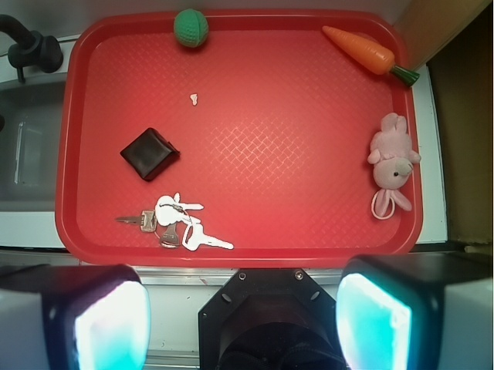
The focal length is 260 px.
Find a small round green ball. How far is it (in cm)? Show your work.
Location: (190, 27)
Edges: (173, 23), (207, 33)
Apparent size = √((207 − 173)² + (33 − 23)²) = 35 px
Physical size ≈ 4.5 cm
Distance from the camera = focal length × physical size / apparent size = 260 × 4.5 / 35 = 33.4 cm
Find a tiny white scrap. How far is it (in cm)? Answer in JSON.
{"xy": [194, 98], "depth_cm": 33.1}
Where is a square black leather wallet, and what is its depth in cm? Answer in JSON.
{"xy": [150, 153], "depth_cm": 31.1}
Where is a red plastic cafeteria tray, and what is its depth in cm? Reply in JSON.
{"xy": [402, 231], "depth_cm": 31.3}
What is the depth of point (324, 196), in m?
0.322
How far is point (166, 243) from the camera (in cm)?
31.5
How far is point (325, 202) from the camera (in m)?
0.322
